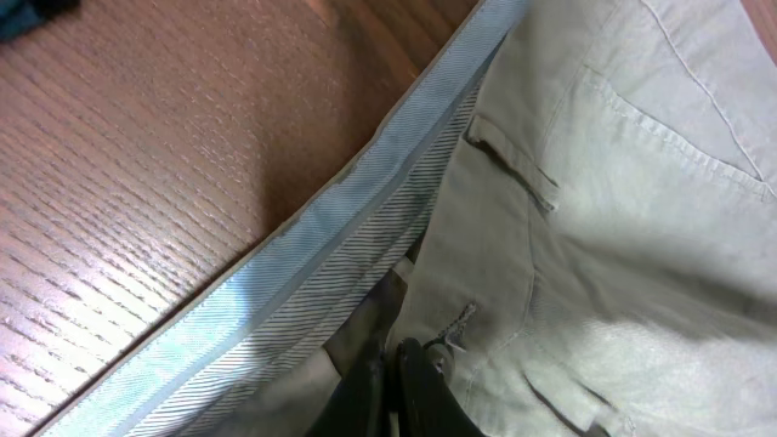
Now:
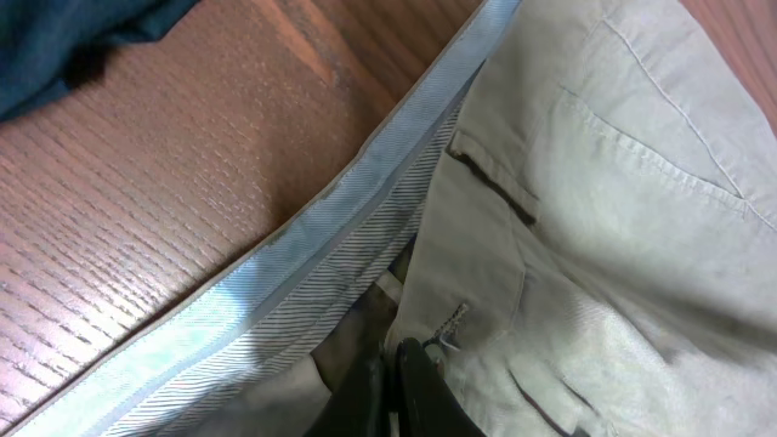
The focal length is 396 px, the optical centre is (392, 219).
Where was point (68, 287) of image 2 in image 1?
[53, 239]
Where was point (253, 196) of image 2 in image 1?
[248, 145]
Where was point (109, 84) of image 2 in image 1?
[87, 17]
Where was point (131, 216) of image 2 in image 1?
[118, 164]
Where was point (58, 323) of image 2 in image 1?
[45, 277]
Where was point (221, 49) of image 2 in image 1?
out of view
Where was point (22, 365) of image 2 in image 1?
[9, 320]
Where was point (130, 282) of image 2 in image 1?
[119, 235]
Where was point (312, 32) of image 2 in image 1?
out of view
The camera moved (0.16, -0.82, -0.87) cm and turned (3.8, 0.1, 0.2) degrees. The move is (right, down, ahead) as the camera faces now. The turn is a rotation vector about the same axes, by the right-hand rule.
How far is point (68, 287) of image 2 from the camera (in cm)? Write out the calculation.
In image 1: (53, 239)
Lens distortion: small
With the camera's turn undone = (53, 239) rotated by (-3.8, -0.1, -0.2) degrees = (50, 267)
Shift in y = 267 - 287 = -20 px
Pixels from centre = 267 - 219 = 48 px
Depth = (focal length * move down - pixels from centre * move ahead) / shift = (396 * (-0.82) - 48 * (-0.87)) / (-20) = (-324.72 - (-41.76)) / (-20) = -282.96 / (-20) = 14.1 cm
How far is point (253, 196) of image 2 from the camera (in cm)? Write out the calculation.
In image 1: (248, 145)
Lens distortion: small
With the camera's turn undone = (248, 145) rotated by (-3.8, -0.1, -0.2) degrees = (248, 172)
Shift in y = 172 - 196 = -24 px
Pixels from centre = 172 - 219 = -47 px
Depth = (focal length * move down - pixels from centre * move ahead) / shift = (396 * (-0.82) - (-47) * (-0.87)) / (-24) = (-324.72 - 40.89) / (-24) = -365.61 / (-24) = 15.2 cm
